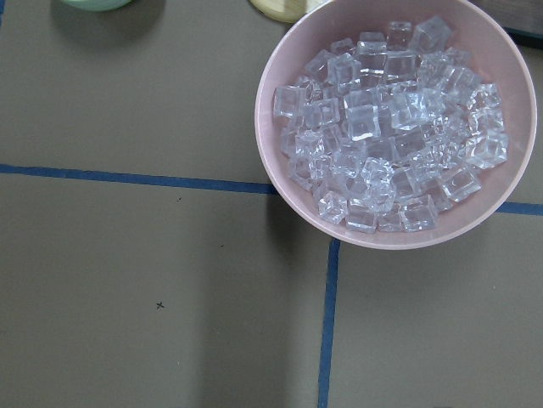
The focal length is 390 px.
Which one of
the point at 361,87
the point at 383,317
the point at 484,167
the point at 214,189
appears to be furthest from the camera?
the point at 214,189

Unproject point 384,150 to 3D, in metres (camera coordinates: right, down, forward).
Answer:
(0.092, -0.042, 0.322)

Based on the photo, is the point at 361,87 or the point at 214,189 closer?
the point at 361,87

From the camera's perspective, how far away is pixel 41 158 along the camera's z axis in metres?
0.42

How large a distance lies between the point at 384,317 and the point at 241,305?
137 millimetres

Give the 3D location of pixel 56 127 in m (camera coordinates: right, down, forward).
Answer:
(-0.235, -0.082, 0.426)

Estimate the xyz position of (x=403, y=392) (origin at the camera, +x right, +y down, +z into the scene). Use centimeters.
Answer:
(12.0, 17.4, 35.9)

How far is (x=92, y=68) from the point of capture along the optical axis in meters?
0.43

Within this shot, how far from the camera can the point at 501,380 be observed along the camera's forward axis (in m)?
0.35

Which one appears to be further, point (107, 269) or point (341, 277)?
point (107, 269)

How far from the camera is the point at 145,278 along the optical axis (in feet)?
1.30

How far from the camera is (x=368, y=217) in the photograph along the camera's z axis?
0.32 m

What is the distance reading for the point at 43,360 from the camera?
400 millimetres

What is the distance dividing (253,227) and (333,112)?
0.446ft

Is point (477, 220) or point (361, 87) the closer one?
point (477, 220)

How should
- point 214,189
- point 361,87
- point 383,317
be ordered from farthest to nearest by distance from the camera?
point 214,189 > point 383,317 > point 361,87

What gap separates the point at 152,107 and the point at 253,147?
0.387ft

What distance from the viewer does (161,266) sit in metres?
0.40

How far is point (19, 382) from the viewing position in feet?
1.31

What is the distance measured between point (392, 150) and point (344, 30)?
111mm

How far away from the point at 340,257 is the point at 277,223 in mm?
70

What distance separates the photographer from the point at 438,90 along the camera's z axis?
0.32m

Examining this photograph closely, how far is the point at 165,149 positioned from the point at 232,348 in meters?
0.21
